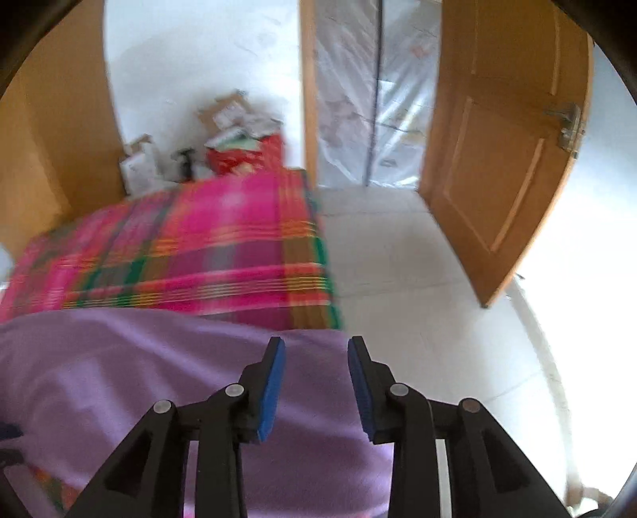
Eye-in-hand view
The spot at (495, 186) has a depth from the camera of 0.805 m.
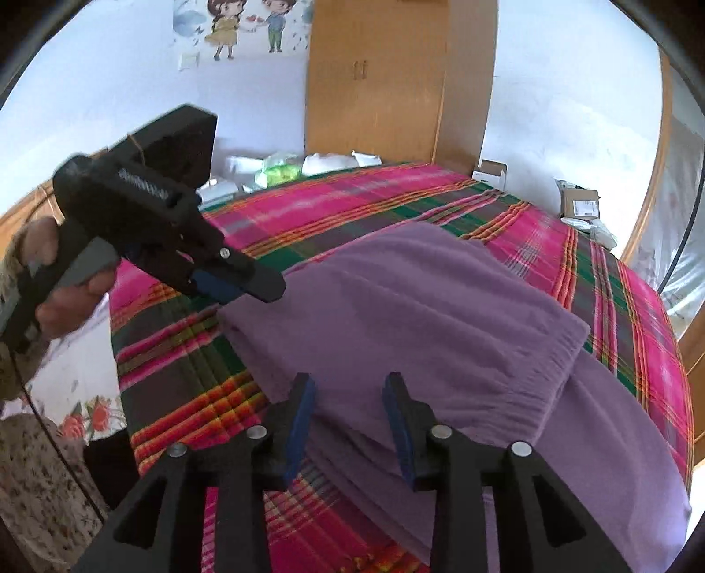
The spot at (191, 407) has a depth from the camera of 0.135 m.
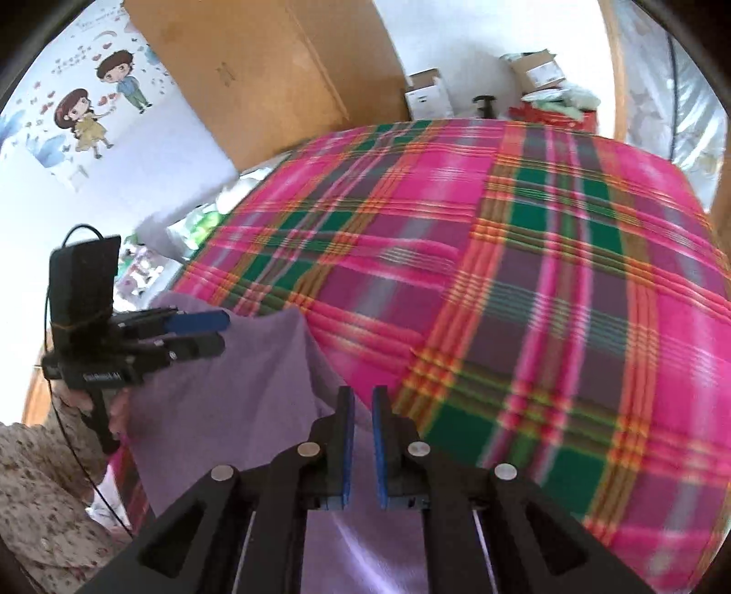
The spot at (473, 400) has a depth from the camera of 0.154 m.
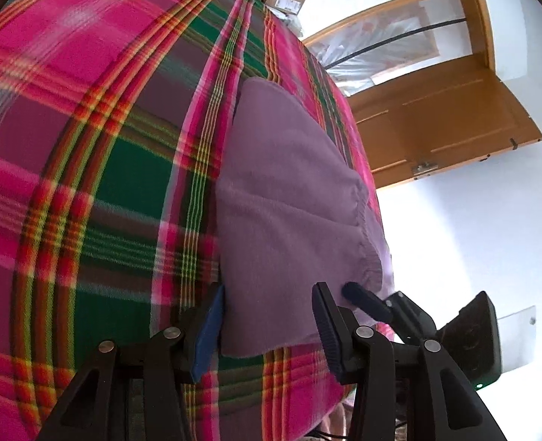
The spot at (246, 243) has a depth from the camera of 0.129 m.
